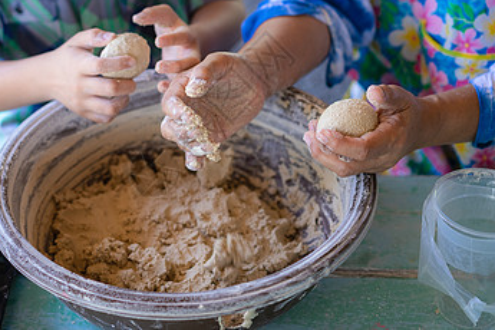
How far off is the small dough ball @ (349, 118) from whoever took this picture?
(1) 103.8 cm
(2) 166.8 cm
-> (1)
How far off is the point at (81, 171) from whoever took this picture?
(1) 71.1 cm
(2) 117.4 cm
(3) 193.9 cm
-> (2)
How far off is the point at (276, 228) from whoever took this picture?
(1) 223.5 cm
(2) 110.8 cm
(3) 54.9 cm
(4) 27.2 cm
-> (2)
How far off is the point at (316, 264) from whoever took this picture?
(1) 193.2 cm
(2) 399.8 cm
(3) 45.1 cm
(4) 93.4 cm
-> (4)
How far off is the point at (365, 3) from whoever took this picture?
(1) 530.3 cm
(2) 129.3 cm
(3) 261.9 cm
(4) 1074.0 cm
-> (2)
